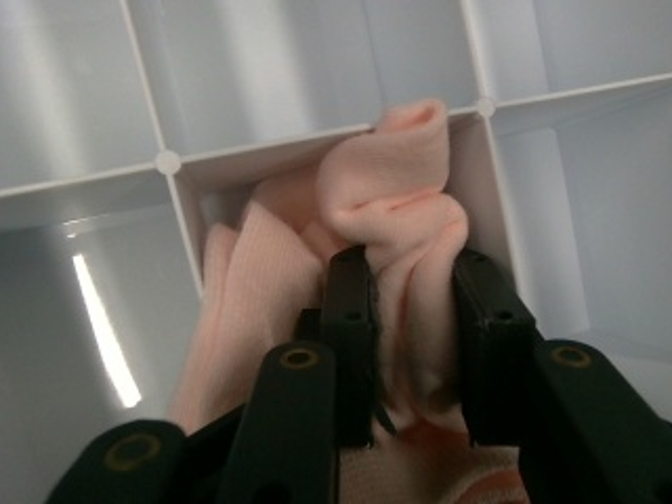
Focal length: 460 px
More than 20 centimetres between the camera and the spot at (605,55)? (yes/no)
no
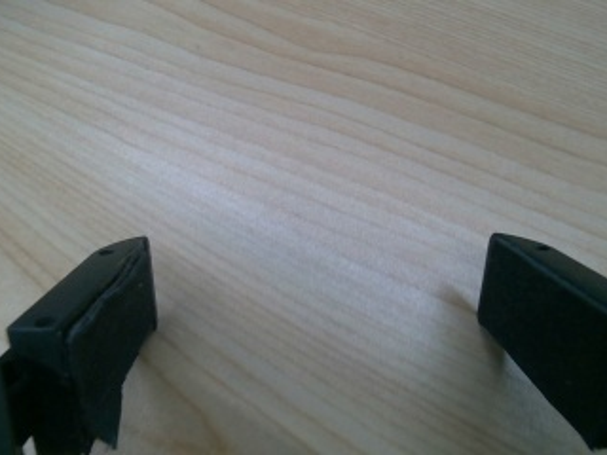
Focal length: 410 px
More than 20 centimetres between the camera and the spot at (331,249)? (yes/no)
no
